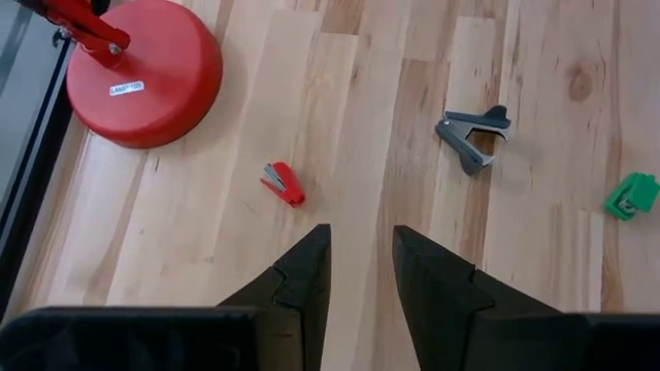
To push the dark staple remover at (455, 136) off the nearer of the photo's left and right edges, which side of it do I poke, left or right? Left.
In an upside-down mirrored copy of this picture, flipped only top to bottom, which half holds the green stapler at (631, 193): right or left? Right.
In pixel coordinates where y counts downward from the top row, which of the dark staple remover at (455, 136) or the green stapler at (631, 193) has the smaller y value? The dark staple remover.
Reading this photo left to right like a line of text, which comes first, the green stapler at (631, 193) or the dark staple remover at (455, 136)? The dark staple remover.
